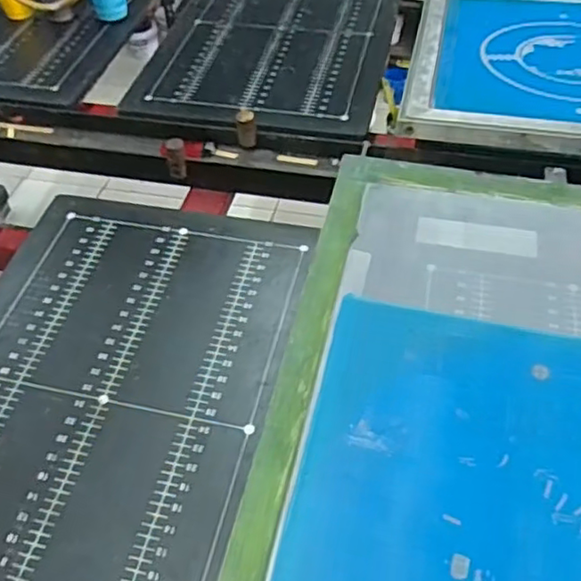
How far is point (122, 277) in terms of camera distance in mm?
772

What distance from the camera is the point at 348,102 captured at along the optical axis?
1007 millimetres

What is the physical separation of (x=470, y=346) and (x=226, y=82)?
654 millimetres

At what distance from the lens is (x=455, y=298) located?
73.1 cm

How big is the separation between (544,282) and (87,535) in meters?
0.565

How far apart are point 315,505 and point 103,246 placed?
1.476ft

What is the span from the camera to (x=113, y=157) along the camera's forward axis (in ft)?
3.107

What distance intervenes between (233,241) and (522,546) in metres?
0.475

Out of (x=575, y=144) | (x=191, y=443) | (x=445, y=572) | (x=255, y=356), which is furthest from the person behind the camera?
(x=575, y=144)

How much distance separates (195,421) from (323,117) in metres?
0.540

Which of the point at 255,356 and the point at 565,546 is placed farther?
the point at 255,356

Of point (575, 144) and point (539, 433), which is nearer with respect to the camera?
point (539, 433)

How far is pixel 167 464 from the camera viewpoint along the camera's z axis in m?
0.613

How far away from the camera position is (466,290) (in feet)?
2.432

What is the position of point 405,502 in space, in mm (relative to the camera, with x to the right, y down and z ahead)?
(95, 176, 532)

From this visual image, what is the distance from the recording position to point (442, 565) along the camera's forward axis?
50.3 centimetres

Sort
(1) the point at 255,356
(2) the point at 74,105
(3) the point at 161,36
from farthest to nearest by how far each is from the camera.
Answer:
(3) the point at 161,36 → (2) the point at 74,105 → (1) the point at 255,356

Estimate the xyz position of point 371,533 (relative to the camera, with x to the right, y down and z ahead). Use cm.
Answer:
(6.6, 19.9, 52.3)

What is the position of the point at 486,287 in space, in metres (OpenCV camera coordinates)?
(0.229, -0.004, 0.744)

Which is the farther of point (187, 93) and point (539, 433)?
point (187, 93)

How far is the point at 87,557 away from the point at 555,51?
3.216ft

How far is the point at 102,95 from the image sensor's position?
1.045m

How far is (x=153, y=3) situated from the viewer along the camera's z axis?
4.117 ft
